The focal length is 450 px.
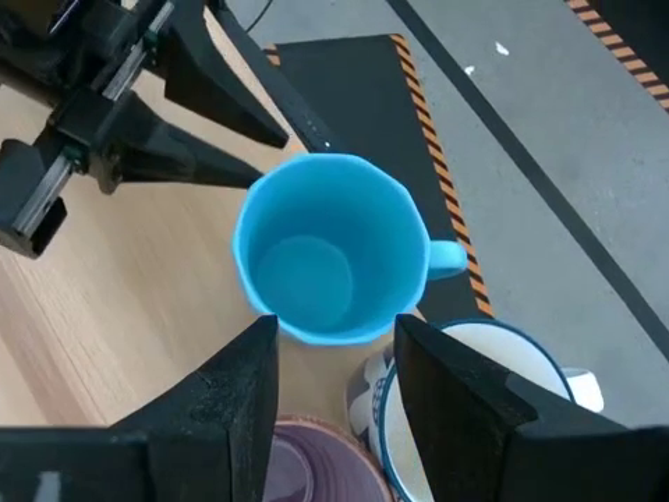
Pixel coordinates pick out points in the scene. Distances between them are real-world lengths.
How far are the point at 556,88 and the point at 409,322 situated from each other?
6.214 feet

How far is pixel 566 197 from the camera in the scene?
5.208 feet

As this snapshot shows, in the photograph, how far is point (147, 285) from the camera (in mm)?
270

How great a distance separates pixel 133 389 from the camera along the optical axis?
9.93 inches

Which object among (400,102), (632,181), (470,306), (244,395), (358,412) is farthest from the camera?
(632,181)

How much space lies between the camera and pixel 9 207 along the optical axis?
0.512ft

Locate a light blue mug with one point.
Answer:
[331,251]

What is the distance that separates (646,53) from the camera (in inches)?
72.92

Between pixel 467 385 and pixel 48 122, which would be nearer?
pixel 467 385

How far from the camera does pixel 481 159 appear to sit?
1.553 m

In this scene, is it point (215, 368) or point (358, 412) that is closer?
point (215, 368)

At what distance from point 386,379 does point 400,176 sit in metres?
1.328

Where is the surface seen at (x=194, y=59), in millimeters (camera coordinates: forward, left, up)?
(209, 66, 90)

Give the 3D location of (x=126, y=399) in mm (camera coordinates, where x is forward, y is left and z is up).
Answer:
(250, 120, -85)

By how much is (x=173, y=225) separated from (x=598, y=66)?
198.2 centimetres

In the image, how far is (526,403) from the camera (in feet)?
0.216

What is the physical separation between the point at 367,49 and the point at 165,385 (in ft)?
5.085

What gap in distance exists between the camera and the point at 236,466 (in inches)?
2.46
